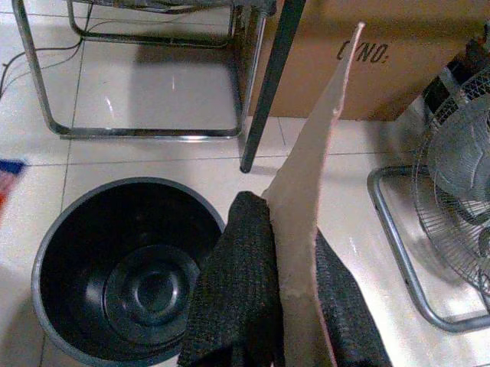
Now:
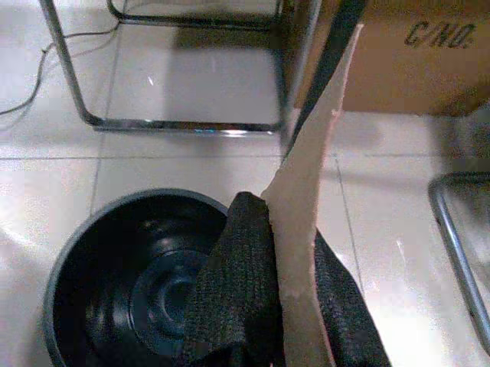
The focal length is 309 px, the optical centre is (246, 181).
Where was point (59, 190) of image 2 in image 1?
[26, 196]
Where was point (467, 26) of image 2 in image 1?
[382, 45]
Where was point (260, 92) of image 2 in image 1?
[218, 102]
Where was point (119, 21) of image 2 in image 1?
[82, 37]
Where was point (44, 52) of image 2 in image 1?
[6, 66]
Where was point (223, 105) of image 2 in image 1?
[184, 114]
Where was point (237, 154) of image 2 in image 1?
[200, 157]
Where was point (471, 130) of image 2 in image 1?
[398, 132]
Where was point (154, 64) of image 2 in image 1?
[117, 78]
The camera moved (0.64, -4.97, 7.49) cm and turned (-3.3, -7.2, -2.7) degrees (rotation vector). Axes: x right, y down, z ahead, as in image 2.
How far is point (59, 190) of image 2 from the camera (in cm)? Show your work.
Match in image 1: (26, 196)
Lens distortion: small
Corrected for the turn = (26, 196) rotated by (3.3, 7.2, 2.7) degrees = (80, 169)
Shift in x = 80 - 59 = 21 px
Pixels from centre = 80 - 246 = -166 px
Depth = (focal length * move right - pixels from centre * move ahead) / shift = (309 * 0.64 - (-166) * 7.49) / 21 = (197.76 - (-1243.34)) / 21 = 1441.1 / 21 = 68.6 cm
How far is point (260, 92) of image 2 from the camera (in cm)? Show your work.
Match in image 1: (218, 102)
Lens distortion: small
Corrected for the turn = (218, 102) rotated by (3.3, 7.2, 2.7) degrees = (261, 83)
Shift in y = 83 - 92 = -9 px, too small to triangulate
Depth by eye ≈ 84.5 cm
